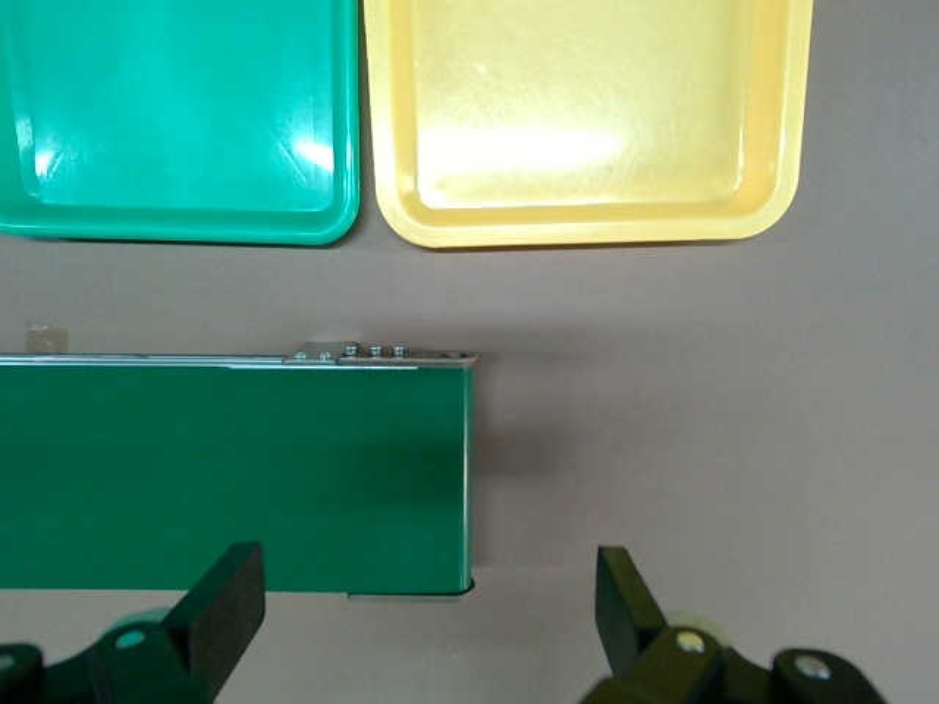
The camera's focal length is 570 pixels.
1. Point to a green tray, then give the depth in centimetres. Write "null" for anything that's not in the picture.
(178, 226), 37cm
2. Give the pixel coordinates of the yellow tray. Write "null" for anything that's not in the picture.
(587, 226)
